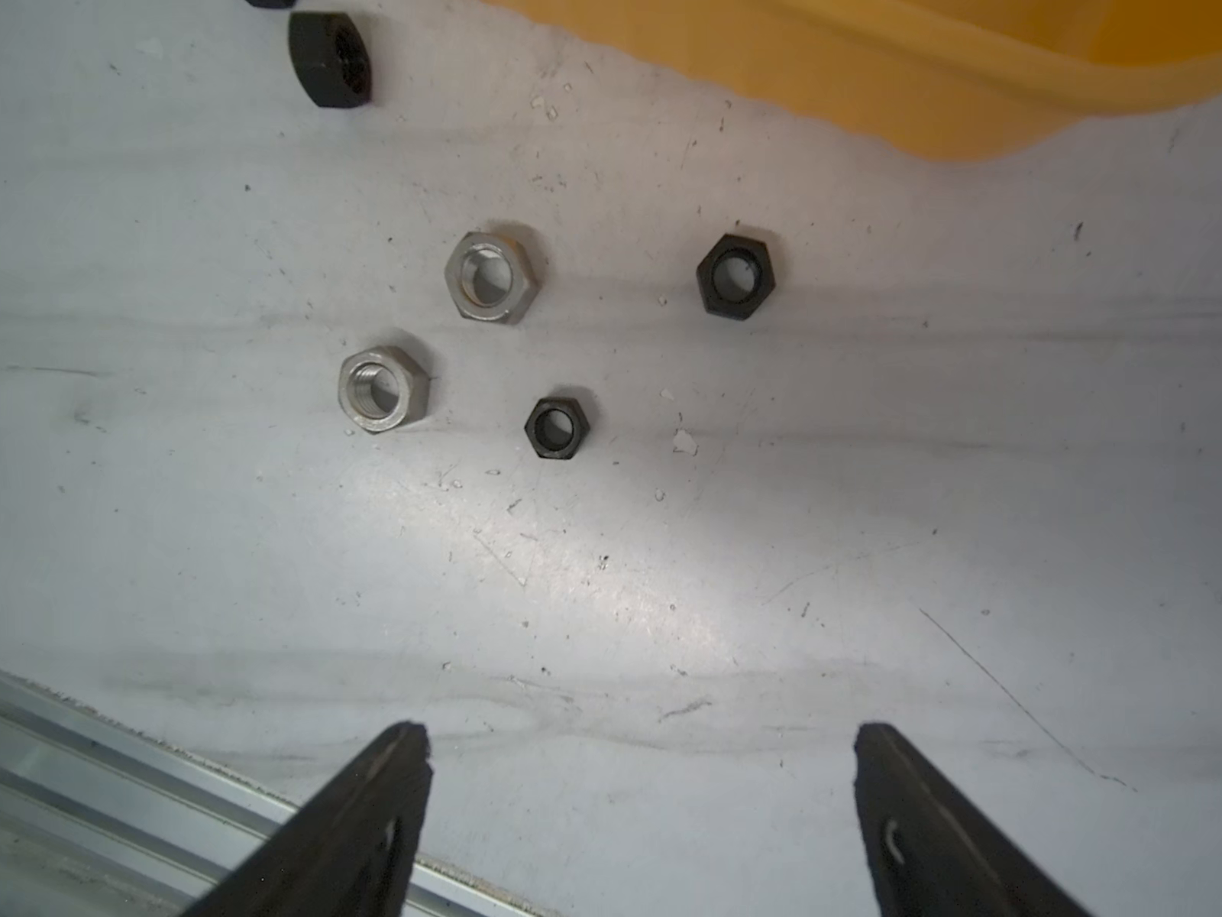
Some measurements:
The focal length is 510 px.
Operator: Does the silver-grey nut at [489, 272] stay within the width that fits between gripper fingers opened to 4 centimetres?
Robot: yes
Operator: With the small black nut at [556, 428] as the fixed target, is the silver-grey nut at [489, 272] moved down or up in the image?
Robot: down
